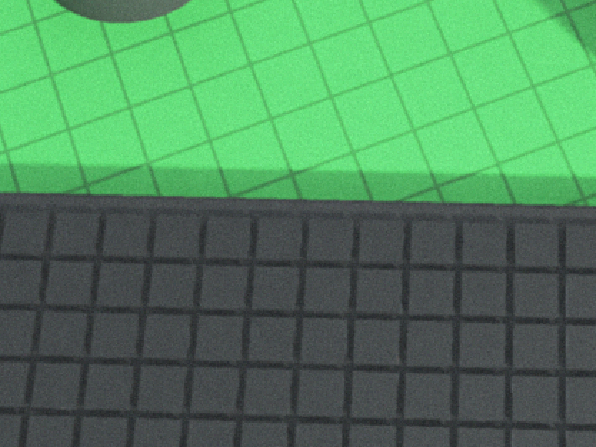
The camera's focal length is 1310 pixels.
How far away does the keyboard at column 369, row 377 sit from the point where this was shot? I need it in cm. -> 46.8 cm
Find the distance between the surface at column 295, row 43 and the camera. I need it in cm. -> 53.2 cm
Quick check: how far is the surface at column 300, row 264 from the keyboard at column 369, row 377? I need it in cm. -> 5.0 cm
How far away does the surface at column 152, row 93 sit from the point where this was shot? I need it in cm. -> 53.2 cm
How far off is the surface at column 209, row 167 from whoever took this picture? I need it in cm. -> 51.9 cm
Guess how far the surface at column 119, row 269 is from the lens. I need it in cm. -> 49.2 cm
